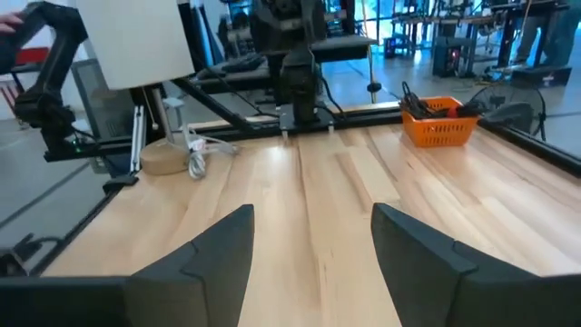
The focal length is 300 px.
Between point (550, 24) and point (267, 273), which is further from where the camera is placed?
point (550, 24)

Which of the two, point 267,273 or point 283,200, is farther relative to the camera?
point 283,200

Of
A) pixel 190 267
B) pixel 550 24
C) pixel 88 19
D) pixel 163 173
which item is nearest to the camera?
pixel 190 267

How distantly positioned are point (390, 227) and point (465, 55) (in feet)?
17.381

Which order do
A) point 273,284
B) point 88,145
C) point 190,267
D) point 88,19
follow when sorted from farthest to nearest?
point 88,145 → point 88,19 → point 273,284 → point 190,267

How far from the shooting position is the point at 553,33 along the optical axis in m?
3.571

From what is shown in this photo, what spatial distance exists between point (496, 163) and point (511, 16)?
458.9cm

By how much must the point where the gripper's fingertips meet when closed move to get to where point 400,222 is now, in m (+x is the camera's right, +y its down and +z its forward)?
(0.023, -0.001, -0.021)

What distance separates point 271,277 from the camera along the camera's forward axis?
316 millimetres

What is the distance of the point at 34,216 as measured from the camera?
213.9 cm

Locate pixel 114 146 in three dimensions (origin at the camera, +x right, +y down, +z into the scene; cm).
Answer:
(-42.1, -4.6, 71.7)

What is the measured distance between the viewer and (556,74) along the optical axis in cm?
348.9

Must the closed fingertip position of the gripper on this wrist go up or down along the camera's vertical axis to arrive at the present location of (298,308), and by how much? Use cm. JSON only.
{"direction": "down", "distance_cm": 11.6}

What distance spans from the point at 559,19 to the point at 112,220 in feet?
16.393

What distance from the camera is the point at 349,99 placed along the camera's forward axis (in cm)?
363.5

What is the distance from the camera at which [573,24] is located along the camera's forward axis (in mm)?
3453

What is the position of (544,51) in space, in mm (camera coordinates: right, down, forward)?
(3236, -1437, 3683)

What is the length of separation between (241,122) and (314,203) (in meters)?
0.332

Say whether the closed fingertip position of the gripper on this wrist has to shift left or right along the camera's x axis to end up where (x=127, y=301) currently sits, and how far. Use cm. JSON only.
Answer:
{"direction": "left", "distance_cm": 3.0}

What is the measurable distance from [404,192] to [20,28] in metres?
0.828

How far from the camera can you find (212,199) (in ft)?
1.550

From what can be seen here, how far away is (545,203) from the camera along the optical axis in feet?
1.236

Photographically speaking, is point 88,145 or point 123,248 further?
point 88,145

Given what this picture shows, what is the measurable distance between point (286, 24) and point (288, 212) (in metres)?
0.258

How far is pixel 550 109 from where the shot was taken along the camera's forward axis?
2.889 m

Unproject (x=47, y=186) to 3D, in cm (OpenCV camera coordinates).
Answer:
(-210.5, 18.5, 257.0)

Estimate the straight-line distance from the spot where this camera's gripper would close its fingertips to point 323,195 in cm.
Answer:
34.3
